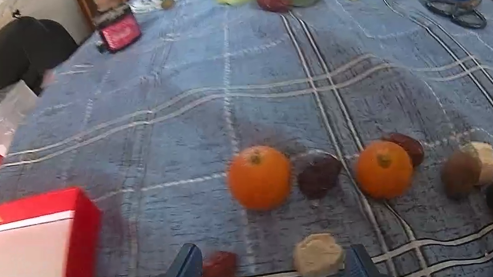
1.1 centimetres of clearance, enough for the pale peeled chunk at <318, 255>? Reply YES or NO.
Answer: NO
How far does the camera sit from the blue plaid cloth? No need to be exact.
Answer: approximately 22 centimetres
Camera distance of the brown rough chunk at <459, 176>? No need to be exact.
Answer: approximately 14 centimetres
